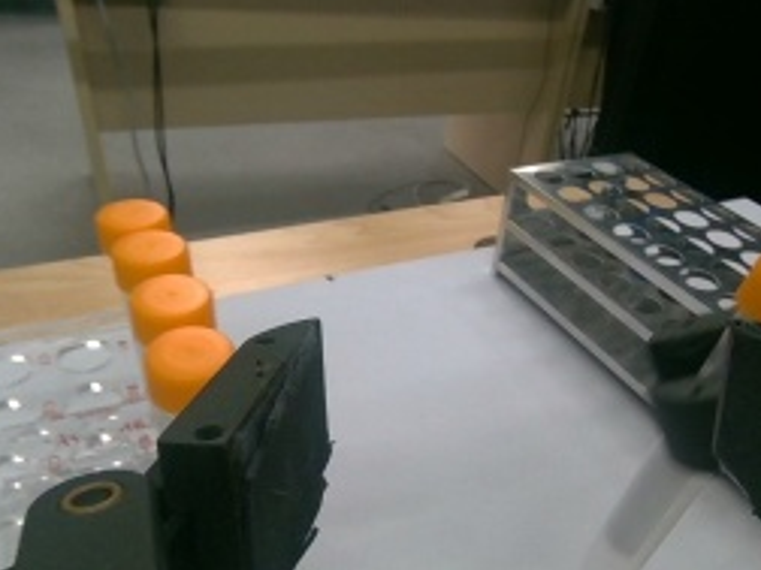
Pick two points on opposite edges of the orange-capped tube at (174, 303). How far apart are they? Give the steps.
True size ≈ 2.0 cm
Edge pixels: (129, 316), (208, 295)
Size in pixels = √((208 - 129)² + (316 - 295)²) = 82 px
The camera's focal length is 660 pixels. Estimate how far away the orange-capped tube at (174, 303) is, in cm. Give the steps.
Depth = focal length × true size / size in pixels = 660 × 2.0 / 82 = 16.1 cm
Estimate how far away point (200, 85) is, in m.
1.358
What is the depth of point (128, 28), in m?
1.229
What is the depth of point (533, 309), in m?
0.406
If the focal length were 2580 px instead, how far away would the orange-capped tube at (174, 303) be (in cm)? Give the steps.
Depth = focal length × true size / size in pixels = 2580 × 2.0 / 82 = 62.9 cm
